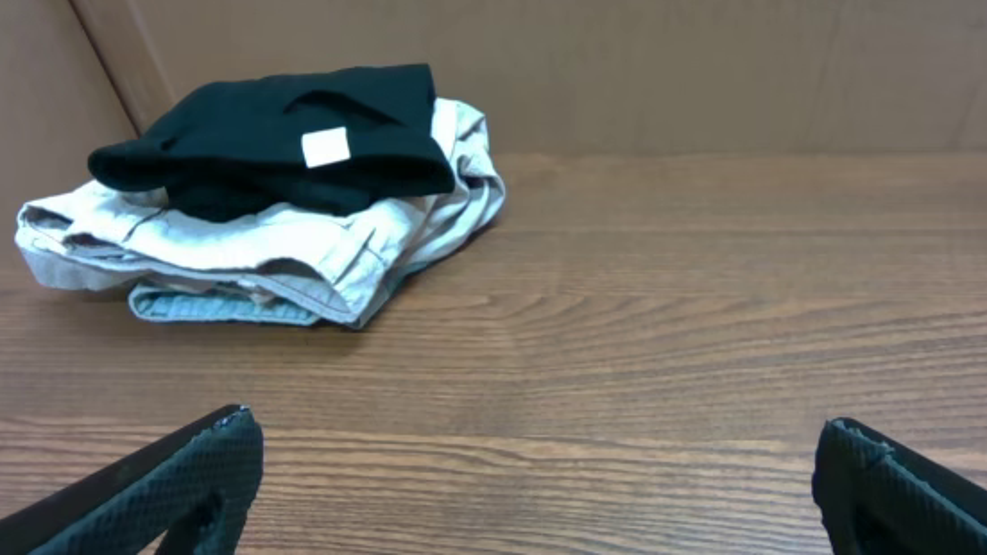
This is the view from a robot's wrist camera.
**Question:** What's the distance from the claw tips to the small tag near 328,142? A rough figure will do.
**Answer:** Looks like 31 cm.

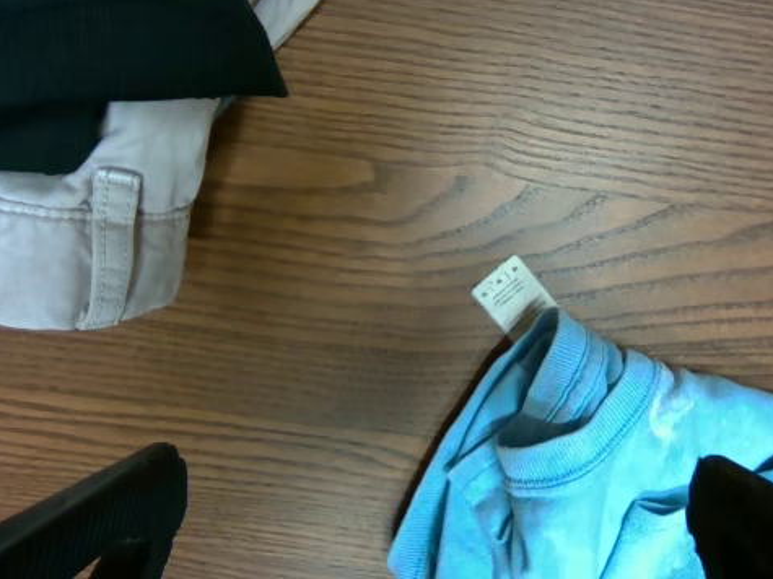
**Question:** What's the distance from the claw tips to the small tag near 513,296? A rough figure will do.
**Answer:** Looks like 15 cm.

